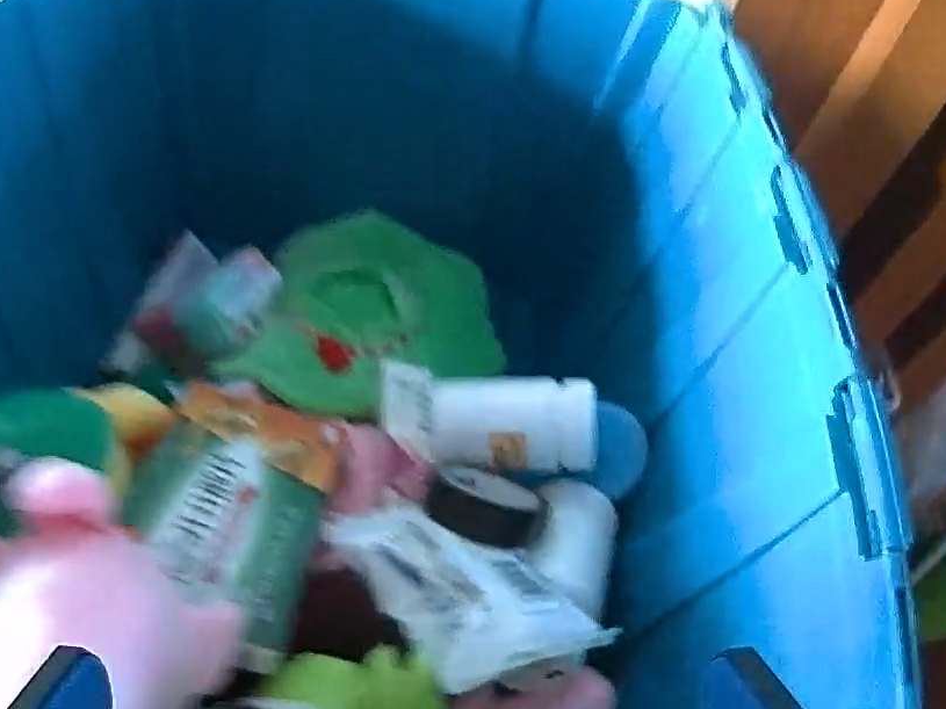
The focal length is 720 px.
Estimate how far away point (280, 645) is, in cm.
26.9
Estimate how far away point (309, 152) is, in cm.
50.3
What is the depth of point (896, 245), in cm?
59.4
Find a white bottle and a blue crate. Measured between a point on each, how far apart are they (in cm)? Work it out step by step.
White bottle: pixel (507, 424), depth ≈ 33.4 cm
Blue crate: pixel (236, 84), depth ≈ 45.7 cm
Difference in the image plane ≈ 30.1 cm
Depth difference = 45.7 - 33.4 = 12.3 cm
Straight-line distance = sqrt(difference in the image plane^2 + depth difference^2) = sqrt(30.1^2 + 12.3^2) = 32.5 cm
